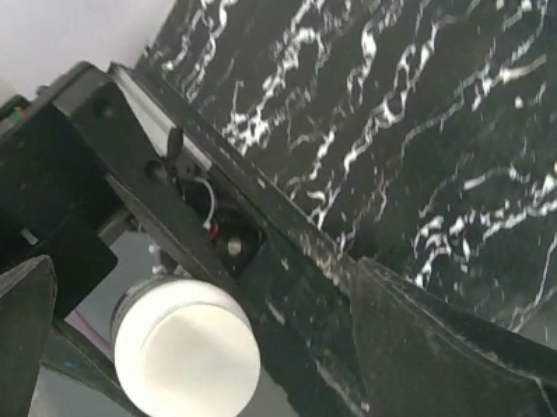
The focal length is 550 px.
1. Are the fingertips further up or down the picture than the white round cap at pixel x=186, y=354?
Up.
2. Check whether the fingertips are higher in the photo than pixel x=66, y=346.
Yes.
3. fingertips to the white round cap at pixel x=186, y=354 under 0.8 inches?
No.
